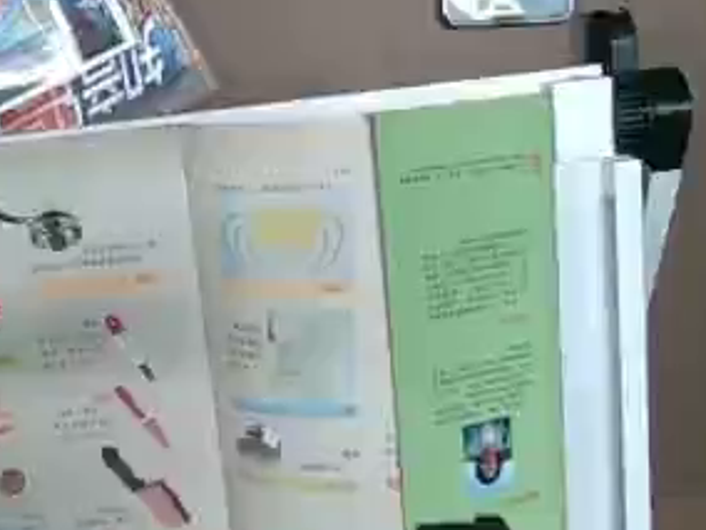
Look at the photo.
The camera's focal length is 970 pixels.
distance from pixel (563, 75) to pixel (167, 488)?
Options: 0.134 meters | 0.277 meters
0.277 meters
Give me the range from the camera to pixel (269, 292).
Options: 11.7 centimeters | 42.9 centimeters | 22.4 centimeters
42.9 centimeters
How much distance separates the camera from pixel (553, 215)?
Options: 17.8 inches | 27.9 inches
17.8 inches
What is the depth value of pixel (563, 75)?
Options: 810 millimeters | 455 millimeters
455 millimeters
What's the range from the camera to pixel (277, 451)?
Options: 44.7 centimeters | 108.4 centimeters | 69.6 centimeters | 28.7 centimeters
44.7 centimeters
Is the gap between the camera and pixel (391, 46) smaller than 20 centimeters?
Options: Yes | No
No
